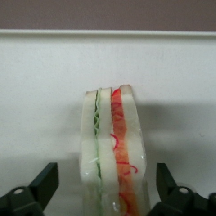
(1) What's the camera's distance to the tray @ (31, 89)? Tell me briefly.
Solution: The camera depth at the tray @ (31, 89) is 18 centimetres.
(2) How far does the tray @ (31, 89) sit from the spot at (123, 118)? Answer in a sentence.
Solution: From the spot at (123, 118) to the tray @ (31, 89) it is 10 centimetres.
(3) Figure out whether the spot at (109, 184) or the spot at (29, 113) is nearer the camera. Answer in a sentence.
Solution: Of the spot at (29, 113) and the spot at (109, 184), the one in front from the camera's view is the spot at (109, 184).
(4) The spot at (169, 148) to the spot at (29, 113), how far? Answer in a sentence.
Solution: distance from the spot at (169, 148) to the spot at (29, 113) is roughly 15 centimetres
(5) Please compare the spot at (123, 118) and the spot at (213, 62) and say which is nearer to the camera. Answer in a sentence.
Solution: From the camera's viewpoint, the closer of the spot at (123, 118) and the spot at (213, 62) is the spot at (123, 118).
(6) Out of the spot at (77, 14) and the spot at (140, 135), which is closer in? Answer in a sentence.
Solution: Out of the spot at (77, 14) and the spot at (140, 135), closest to the camera is the spot at (140, 135).
